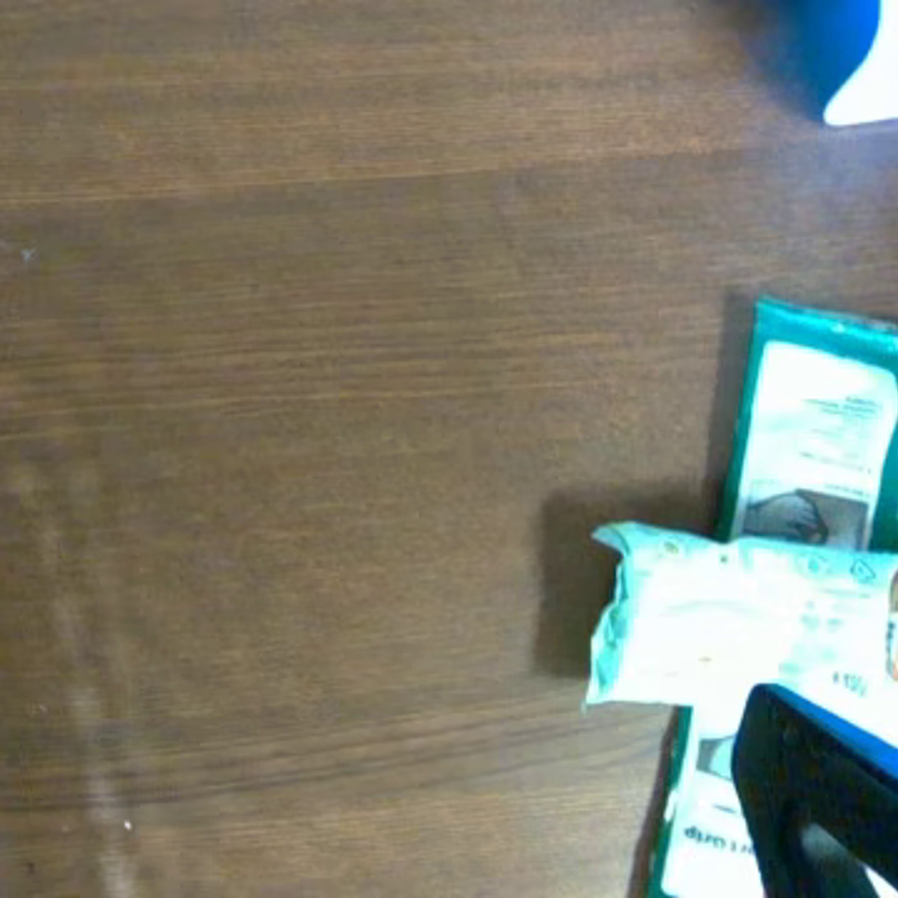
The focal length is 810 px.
- Distance of the mint packet @ (891, 432) from the gripper fingertips?
- Around 35.8 cm, I'd say.
